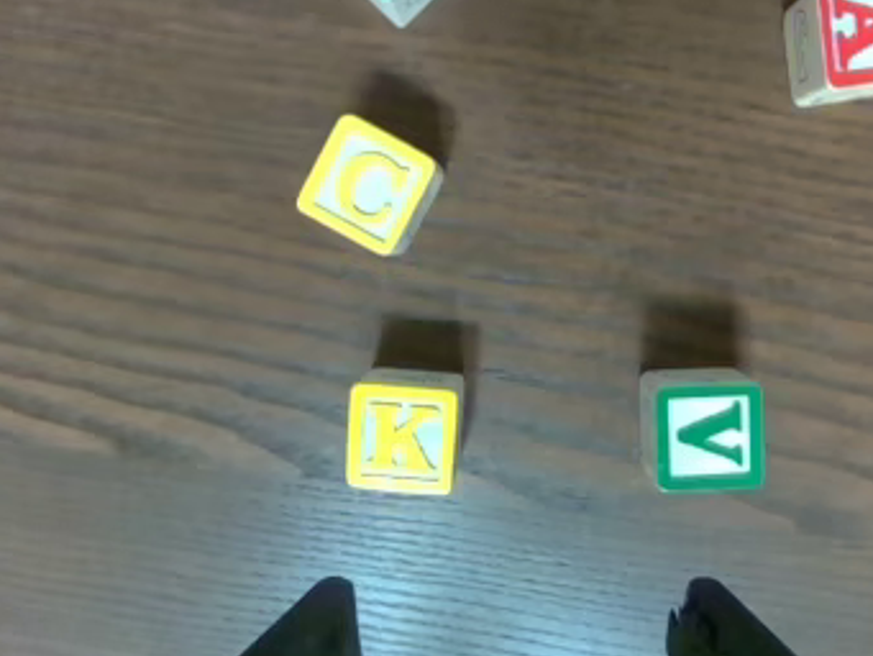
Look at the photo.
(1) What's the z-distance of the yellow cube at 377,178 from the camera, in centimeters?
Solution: 22.7 cm.
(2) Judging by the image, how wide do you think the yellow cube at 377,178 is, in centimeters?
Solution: 3.3 cm.
